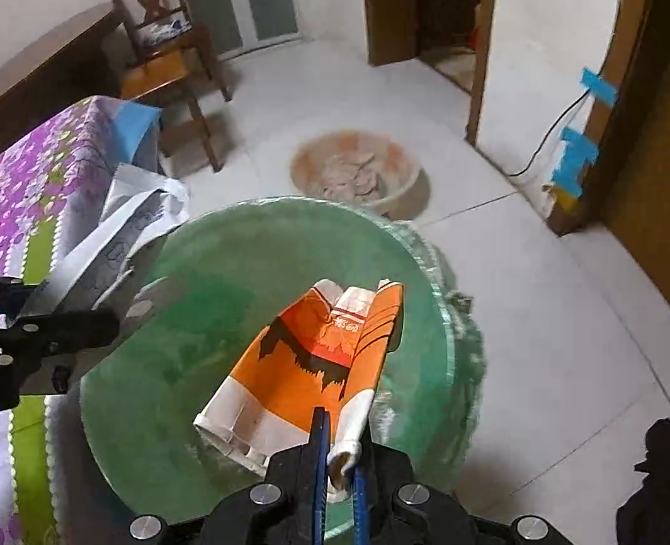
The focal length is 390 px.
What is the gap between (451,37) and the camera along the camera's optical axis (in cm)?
199.7

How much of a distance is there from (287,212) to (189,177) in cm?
138.3

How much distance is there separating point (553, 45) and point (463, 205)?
0.63m

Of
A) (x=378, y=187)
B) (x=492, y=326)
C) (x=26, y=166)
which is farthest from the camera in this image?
(x=378, y=187)

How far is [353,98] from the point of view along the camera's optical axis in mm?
1718

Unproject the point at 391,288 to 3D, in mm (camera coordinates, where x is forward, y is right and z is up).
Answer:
(144, 21, -6)

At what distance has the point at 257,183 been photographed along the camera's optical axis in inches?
56.06

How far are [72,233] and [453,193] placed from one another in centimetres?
121.3

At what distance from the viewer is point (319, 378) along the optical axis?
133 millimetres

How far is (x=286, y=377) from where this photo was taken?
12.9 centimetres

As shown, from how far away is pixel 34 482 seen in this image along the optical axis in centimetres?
17.0

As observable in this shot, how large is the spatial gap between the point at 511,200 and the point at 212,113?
4.795 ft

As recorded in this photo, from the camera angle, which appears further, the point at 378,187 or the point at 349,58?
the point at 349,58

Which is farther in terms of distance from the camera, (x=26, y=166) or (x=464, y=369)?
(x=26, y=166)

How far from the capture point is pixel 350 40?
79.36 inches

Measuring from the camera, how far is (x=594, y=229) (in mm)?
1160

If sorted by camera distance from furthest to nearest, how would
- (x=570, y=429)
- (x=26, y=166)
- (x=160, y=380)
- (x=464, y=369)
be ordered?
(x=570, y=429), (x=26, y=166), (x=160, y=380), (x=464, y=369)

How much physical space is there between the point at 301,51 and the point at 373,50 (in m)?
0.53

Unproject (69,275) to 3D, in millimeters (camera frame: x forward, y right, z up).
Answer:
(161, -133, 3)

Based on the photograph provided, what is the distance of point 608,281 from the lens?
1036 millimetres

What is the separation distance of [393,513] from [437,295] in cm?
17.2

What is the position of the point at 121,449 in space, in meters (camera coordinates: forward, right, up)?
(0.217, -0.148, -0.117)

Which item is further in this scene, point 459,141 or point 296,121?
point 296,121
